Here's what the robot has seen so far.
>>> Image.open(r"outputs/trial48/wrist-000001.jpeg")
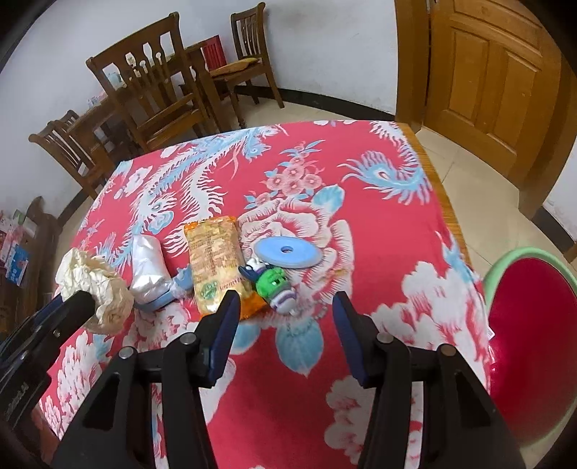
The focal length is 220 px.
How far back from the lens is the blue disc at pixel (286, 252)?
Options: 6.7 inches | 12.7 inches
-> 6.7 inches
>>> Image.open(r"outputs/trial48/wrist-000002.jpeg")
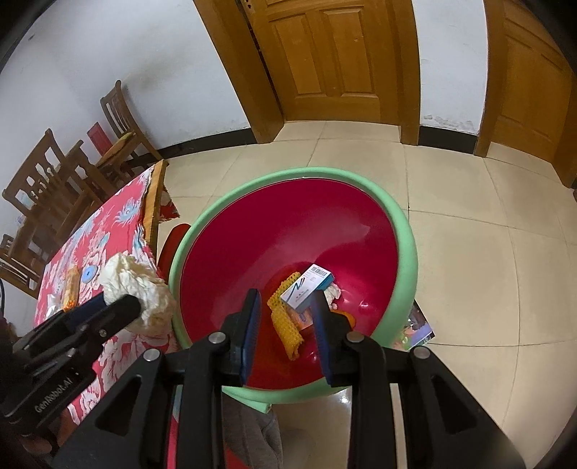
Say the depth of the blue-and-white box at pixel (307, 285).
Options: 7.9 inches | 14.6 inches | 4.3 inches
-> 14.6 inches
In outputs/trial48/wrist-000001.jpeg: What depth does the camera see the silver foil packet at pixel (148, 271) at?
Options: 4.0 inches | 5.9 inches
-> 5.9 inches
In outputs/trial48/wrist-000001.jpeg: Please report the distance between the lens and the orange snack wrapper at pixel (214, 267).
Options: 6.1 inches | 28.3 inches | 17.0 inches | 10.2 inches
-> 6.1 inches
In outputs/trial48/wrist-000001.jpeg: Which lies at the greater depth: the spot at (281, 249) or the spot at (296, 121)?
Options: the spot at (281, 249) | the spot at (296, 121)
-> the spot at (296, 121)
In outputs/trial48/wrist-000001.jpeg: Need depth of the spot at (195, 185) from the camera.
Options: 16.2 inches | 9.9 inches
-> 9.9 inches
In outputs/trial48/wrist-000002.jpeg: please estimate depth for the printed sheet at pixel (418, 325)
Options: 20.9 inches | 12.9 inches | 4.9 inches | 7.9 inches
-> 12.9 inches
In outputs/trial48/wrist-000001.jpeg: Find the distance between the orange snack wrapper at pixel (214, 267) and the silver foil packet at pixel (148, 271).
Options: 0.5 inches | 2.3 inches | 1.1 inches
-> 2.3 inches
